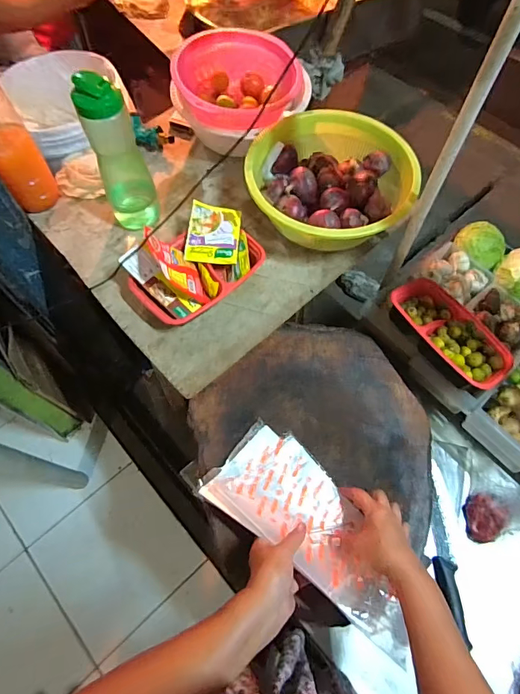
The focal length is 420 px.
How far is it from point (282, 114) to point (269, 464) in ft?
2.175

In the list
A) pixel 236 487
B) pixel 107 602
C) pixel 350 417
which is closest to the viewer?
pixel 236 487

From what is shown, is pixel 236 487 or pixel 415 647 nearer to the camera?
pixel 415 647

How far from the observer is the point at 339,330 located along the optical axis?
2.517 ft

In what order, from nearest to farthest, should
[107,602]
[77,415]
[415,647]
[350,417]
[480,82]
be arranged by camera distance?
[415,647] → [480,82] → [350,417] → [107,602] → [77,415]

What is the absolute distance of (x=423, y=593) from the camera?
1.535 ft

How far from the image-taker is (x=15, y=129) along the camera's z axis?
720mm

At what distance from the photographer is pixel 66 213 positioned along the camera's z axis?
816mm

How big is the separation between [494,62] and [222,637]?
0.699m

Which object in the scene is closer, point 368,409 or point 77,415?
point 368,409

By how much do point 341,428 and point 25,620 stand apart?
114.7 cm

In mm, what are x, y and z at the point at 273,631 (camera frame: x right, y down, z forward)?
(15, 306, 455)

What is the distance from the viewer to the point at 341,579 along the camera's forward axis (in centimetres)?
52.4

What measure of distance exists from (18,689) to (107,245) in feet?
3.941

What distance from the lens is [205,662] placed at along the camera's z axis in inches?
16.37

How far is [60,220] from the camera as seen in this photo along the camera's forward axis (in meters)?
0.808

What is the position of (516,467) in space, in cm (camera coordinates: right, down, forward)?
(40.4, 19.0, 66.6)

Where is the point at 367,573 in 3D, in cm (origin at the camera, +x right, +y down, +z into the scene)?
(13.2, 27.6, 51.5)

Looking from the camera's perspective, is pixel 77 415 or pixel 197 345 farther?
pixel 77 415

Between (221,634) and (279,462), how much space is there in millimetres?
252

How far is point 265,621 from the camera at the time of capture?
0.456m

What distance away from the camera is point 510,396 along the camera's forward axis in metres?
0.678

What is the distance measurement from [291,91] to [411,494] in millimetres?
744
